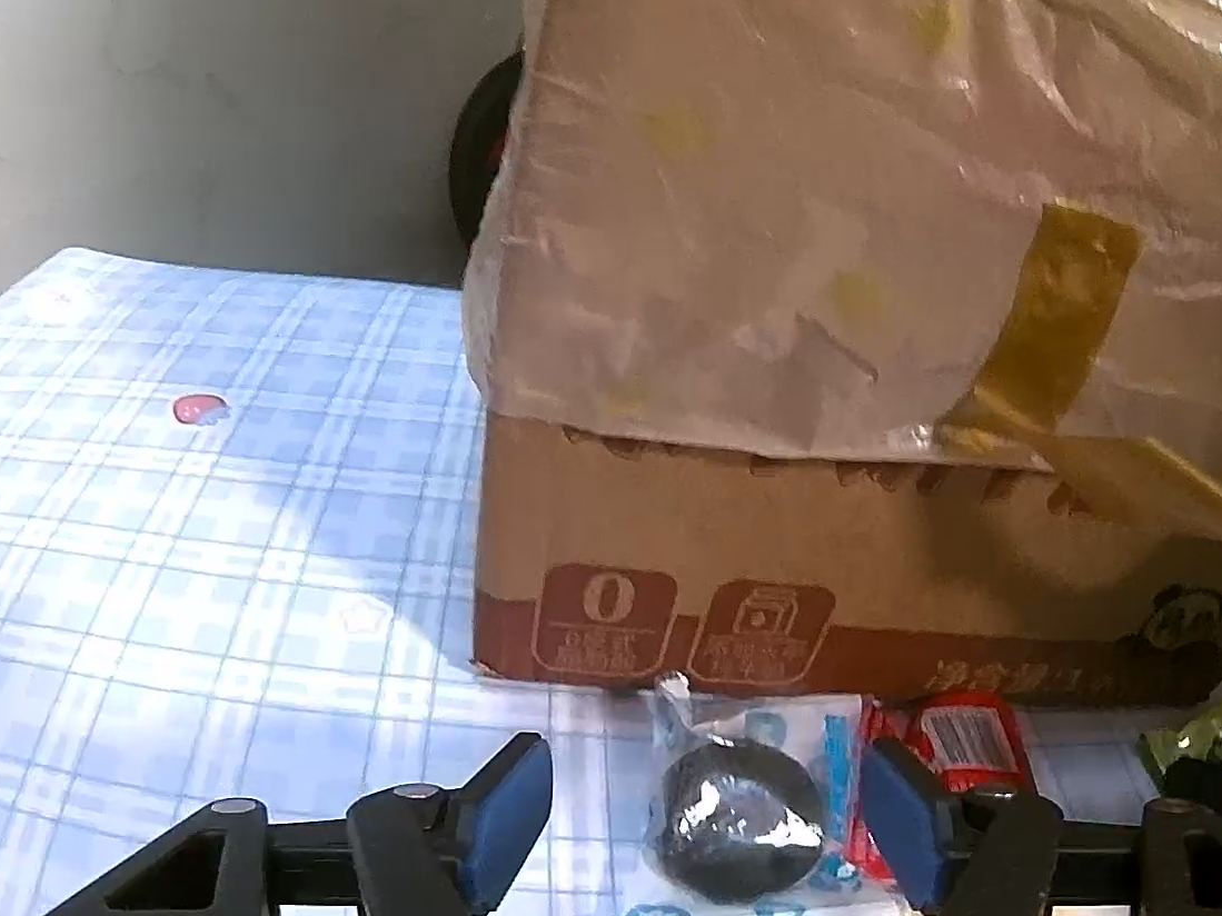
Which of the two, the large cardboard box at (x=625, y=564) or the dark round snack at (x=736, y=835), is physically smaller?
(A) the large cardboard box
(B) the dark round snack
B
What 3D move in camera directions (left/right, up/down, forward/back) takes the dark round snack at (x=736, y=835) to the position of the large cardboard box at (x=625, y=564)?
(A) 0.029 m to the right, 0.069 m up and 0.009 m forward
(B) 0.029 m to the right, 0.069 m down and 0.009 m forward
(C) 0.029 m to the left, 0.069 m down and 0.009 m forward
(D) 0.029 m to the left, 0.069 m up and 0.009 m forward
D
